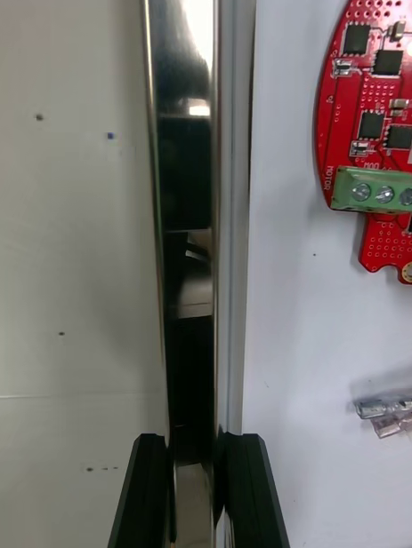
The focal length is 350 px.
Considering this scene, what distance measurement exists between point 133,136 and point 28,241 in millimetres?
45

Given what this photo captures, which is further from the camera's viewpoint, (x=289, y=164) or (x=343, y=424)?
(x=343, y=424)

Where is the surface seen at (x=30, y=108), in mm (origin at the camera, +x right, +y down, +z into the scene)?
(-47, -45, 93)

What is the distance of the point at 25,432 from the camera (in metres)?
0.13

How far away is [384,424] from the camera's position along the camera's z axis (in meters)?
0.14

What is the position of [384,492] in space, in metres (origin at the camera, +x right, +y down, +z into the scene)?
(0.078, 0.095, 0.152)

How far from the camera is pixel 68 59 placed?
89mm

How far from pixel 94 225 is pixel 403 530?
190 millimetres

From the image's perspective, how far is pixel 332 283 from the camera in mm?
117

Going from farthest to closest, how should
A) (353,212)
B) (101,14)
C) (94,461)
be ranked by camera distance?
(94,461) > (353,212) > (101,14)

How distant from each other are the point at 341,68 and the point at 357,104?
0.01 m

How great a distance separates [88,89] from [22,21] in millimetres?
21

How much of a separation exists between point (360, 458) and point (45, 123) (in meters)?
0.17

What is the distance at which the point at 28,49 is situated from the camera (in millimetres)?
88

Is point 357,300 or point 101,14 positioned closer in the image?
point 101,14

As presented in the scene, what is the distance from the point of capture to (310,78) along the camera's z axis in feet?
0.31

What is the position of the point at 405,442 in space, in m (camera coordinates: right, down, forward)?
(0.081, 0.069, 0.143)

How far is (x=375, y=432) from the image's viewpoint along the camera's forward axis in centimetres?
14.0

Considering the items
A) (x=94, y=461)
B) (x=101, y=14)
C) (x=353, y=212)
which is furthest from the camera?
(x=94, y=461)

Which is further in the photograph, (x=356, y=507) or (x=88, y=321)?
(x=356, y=507)

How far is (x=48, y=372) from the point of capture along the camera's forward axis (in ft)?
0.40

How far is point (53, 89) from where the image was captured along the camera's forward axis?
91 millimetres

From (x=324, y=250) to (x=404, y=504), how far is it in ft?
0.42
